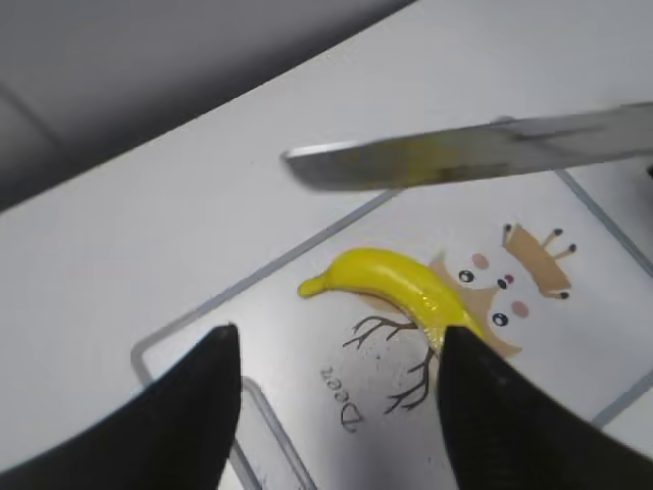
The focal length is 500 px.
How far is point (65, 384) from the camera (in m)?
0.359
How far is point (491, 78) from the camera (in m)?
0.452
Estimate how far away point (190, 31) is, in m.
0.404
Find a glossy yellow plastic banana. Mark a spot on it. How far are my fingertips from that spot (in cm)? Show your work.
Where the fingertips would meet: at (338, 365), depth ≈ 12.0 cm
Glossy yellow plastic banana: at (386, 275), depth ≈ 35.2 cm
Ahead = object depth - fingertip depth = 35.2 - 12.0 = 23.2 cm
Right of the fingertips ≈ 3.8 cm
Down from the fingertips ≈ 0.0 cm
Straight-line distance = √(ahead² + right² + down²) = √(23.2² + 3.8² + 0.0²) = 23.5 cm
